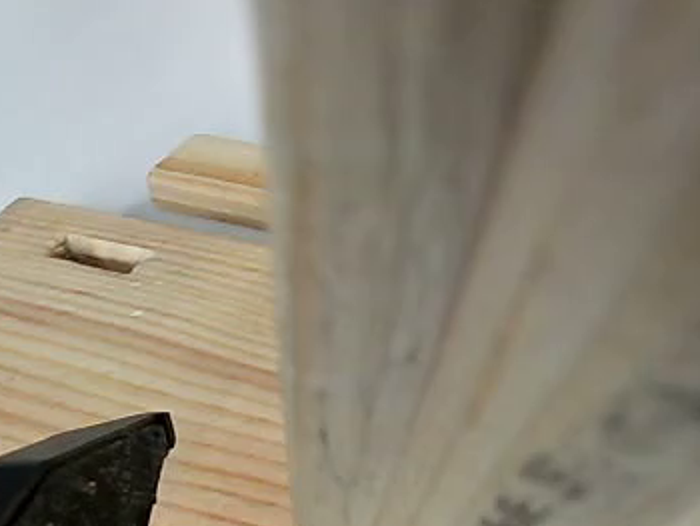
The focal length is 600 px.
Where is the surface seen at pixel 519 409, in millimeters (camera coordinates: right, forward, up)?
(16, 55, -13)

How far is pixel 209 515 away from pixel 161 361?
0.171 feet

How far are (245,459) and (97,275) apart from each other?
0.288 ft

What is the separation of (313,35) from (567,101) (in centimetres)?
1.8

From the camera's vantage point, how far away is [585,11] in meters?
0.036

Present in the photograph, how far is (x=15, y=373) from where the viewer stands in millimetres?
160

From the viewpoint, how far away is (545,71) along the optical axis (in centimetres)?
3.8

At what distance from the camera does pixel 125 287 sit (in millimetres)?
189

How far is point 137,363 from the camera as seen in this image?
0.538ft

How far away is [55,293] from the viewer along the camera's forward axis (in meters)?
0.186

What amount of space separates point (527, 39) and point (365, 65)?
1.1cm

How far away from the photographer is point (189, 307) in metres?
0.183

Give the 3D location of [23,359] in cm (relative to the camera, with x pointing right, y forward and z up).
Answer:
(-8.9, 16.4, -2.6)

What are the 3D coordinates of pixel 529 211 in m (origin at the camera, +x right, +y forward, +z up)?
(0.012, 0.044, 0.003)

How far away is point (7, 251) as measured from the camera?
7.95 inches

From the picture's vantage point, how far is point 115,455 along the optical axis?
7.8 cm

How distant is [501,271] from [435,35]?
17mm
